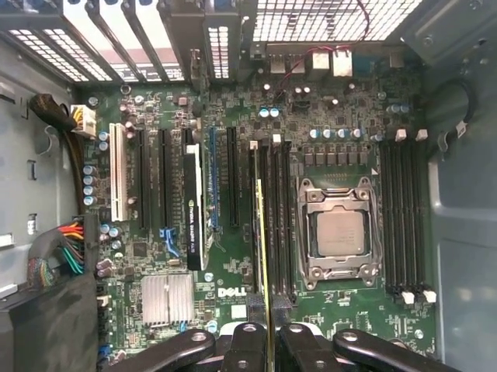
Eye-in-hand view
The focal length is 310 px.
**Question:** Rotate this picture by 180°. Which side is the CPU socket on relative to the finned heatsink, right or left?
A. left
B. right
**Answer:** A

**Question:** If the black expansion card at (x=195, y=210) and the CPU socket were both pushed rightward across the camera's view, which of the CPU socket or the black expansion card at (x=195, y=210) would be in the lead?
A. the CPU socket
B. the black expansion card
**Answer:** A

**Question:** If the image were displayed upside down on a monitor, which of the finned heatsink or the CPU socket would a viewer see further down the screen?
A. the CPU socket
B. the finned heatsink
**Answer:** A

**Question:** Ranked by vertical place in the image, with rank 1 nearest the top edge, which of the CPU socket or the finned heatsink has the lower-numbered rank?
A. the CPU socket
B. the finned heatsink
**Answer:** A

